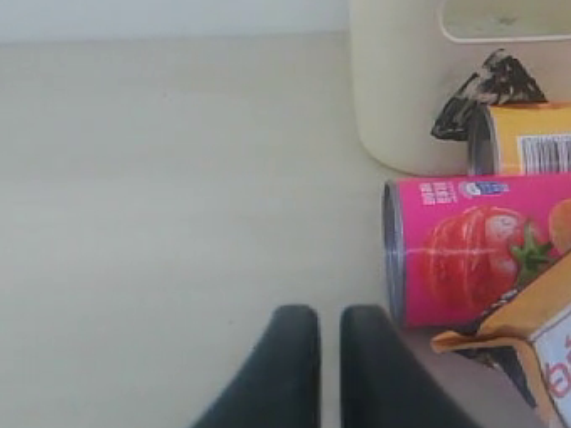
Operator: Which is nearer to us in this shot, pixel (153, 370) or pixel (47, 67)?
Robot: pixel (153, 370)
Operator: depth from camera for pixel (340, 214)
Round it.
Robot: 19 inches
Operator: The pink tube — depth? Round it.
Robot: 13 inches
